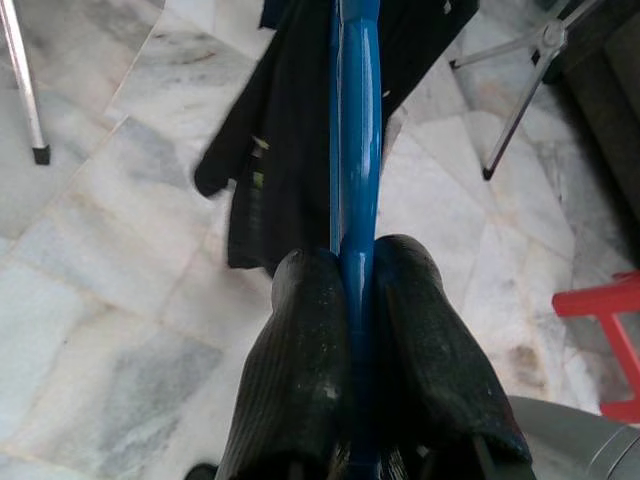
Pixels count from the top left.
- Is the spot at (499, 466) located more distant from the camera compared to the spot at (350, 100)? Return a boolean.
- False
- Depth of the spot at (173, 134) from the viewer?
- 34.0 in.
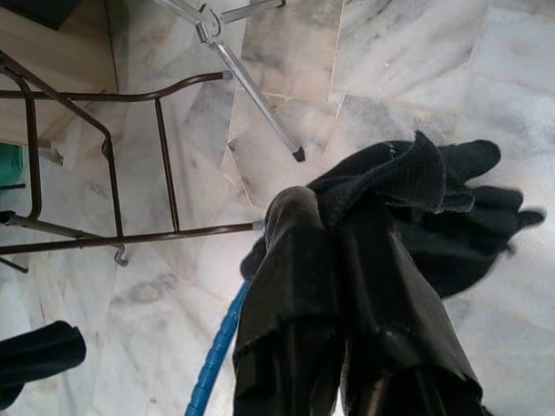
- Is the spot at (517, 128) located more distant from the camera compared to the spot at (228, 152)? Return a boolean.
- False
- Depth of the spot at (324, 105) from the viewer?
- 34.6 in.
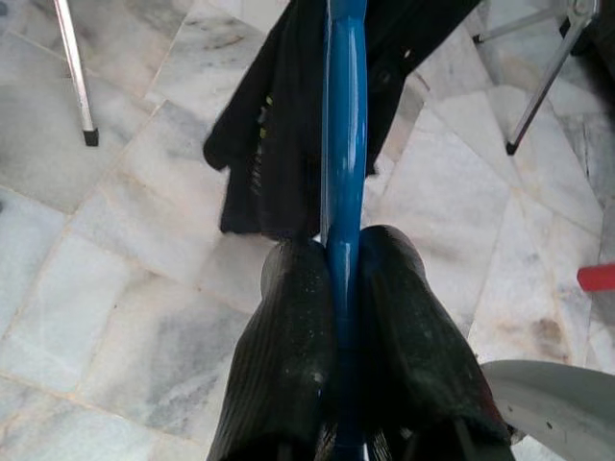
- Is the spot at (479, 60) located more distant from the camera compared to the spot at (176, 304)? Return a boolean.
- True
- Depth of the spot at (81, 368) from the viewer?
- 26.6 in.
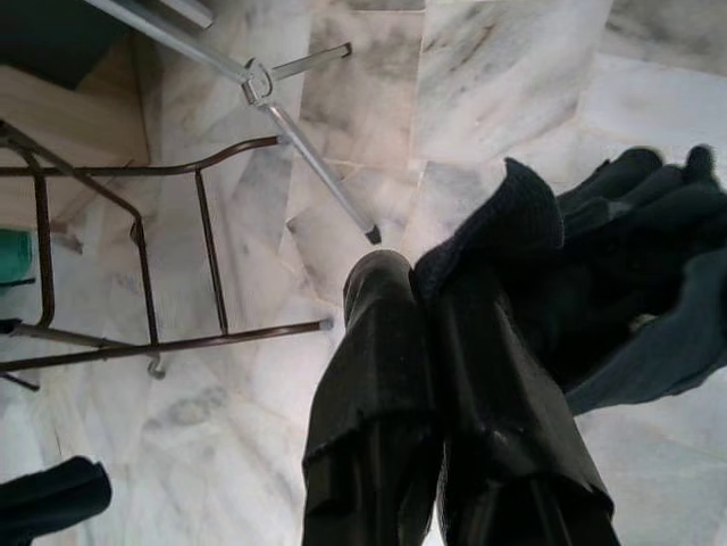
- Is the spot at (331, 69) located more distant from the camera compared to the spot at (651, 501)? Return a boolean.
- True
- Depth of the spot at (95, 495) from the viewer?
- 27.2 in.
